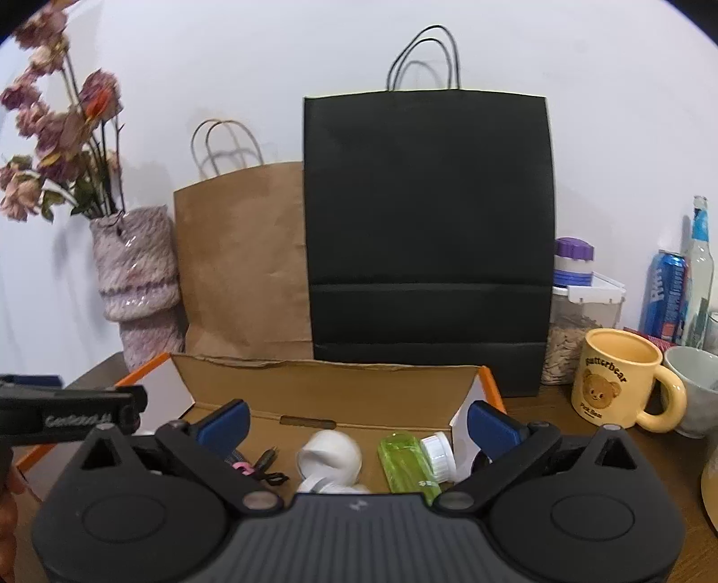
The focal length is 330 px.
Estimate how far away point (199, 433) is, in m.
0.090
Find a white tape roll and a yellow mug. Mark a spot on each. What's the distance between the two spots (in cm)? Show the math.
White tape roll: pixel (330, 454), depth: about 21.9 cm
Yellow mug: pixel (621, 381), depth: about 24.3 cm
Offset across the image: about 27.2 cm
Depth offset = 24.3 - 21.9 = 2.4 cm
Total distance = sqrt(offset across the image^2 + depth offset^2) = sqrt(27.2^2 + 2.4^2) = 27.3 cm
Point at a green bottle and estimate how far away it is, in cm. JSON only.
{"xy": [404, 462], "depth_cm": 22.9}
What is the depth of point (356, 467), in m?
0.226
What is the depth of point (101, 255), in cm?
34.2
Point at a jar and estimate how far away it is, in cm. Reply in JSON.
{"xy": [579, 305], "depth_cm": 30.7}
